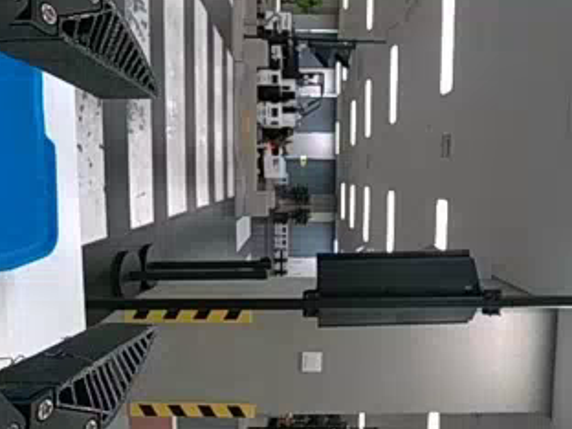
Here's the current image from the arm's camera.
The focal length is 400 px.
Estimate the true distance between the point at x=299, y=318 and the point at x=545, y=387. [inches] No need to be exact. 64 inches
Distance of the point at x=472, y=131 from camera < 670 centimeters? yes
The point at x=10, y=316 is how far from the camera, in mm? 462 millimeters
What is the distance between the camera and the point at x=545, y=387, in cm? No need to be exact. 245 centimeters
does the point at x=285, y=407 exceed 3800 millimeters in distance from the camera no
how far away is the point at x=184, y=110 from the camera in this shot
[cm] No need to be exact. 376 centimeters
